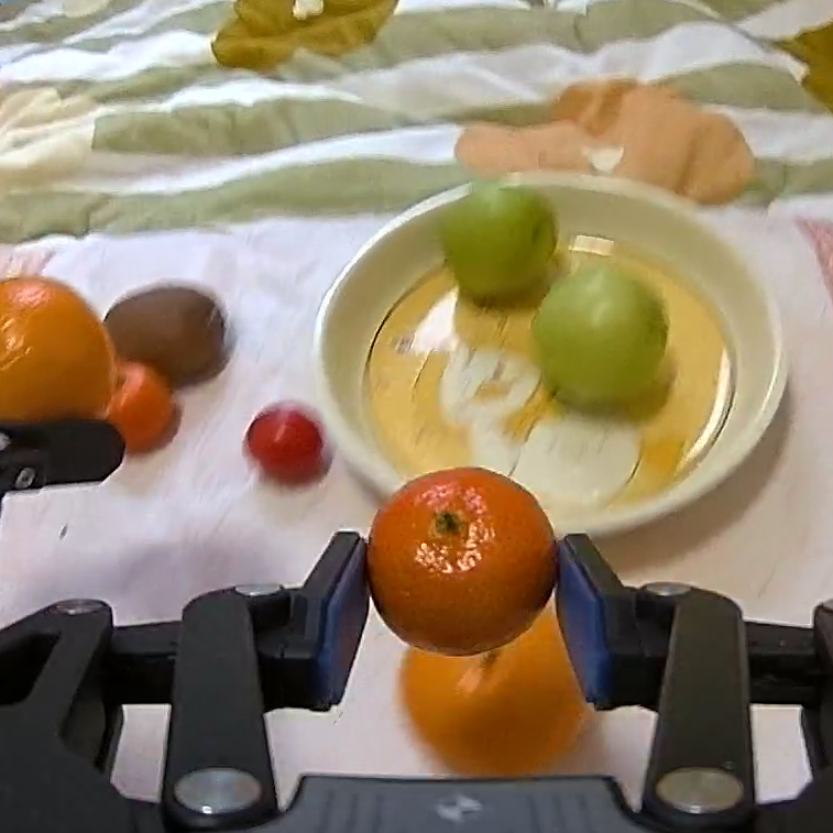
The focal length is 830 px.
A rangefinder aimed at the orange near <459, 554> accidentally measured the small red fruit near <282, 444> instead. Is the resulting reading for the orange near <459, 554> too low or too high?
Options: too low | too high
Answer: too high
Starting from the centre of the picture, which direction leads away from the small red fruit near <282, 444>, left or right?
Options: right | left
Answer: right
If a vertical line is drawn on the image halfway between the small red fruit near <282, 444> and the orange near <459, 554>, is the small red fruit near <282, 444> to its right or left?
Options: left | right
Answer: left
